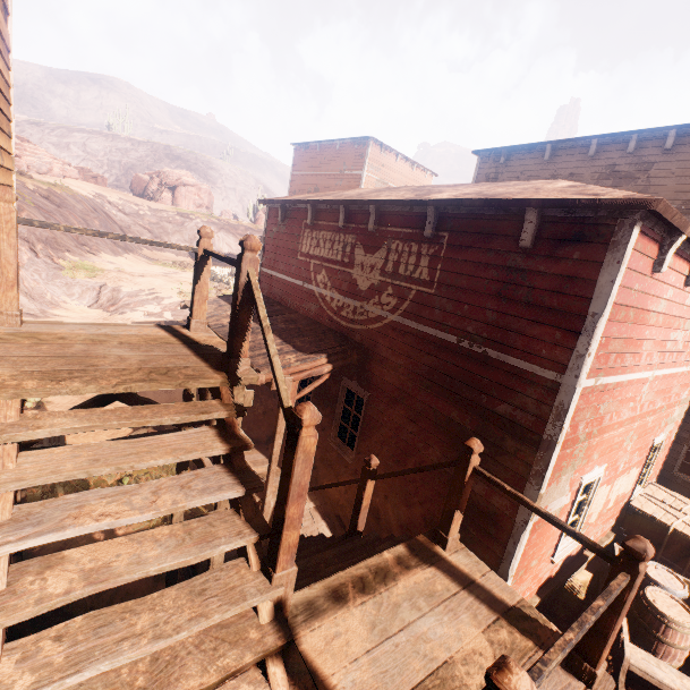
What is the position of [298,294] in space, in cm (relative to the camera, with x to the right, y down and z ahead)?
(-127, -141, 998)

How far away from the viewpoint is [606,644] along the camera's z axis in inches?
99.8

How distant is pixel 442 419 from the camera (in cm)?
606

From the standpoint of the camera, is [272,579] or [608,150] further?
[608,150]

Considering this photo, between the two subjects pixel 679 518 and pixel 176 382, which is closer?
pixel 176 382

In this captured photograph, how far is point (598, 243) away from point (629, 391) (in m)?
3.03

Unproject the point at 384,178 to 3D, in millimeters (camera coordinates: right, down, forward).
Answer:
(2805, -11718, 25283)

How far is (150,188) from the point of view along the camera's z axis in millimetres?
51661

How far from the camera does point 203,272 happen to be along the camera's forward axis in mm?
4064

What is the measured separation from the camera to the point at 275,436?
6889mm

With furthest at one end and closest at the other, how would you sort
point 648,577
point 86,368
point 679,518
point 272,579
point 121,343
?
point 679,518, point 648,577, point 121,343, point 86,368, point 272,579

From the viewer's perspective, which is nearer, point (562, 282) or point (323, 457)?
point (562, 282)

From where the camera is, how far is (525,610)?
10.3 feet

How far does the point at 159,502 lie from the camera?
2.36 metres

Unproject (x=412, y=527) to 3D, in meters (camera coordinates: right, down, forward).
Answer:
(1.23, 3.29, 6.58)

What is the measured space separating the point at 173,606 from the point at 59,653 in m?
0.54

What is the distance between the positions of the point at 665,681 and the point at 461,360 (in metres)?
4.80

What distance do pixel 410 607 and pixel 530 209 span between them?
470 centimetres

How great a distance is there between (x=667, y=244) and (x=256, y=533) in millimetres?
5832

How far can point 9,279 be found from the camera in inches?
125

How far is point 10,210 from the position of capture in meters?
3.05

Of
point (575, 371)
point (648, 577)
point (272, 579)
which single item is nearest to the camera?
point (272, 579)

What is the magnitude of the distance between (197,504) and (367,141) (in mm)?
25593
